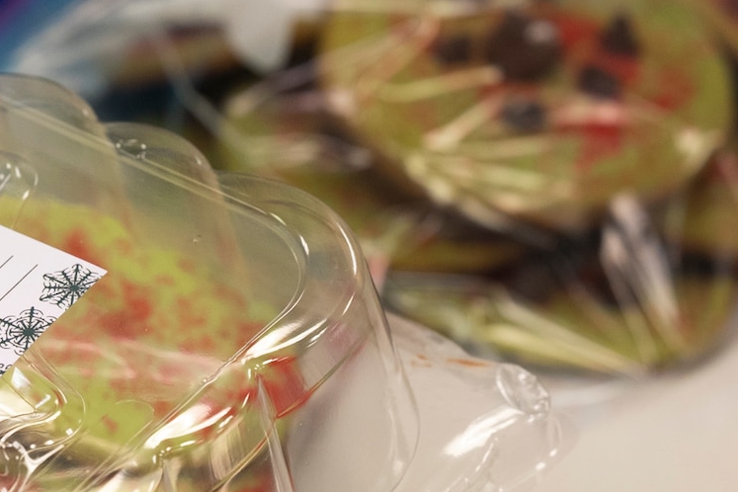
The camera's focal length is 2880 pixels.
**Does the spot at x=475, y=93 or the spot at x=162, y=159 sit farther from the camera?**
The spot at x=475, y=93.

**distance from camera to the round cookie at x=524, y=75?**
0.521 m.

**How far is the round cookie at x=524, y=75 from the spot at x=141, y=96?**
0.071 m.

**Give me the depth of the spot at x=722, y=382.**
0.510 m.

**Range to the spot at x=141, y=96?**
0.540 m.

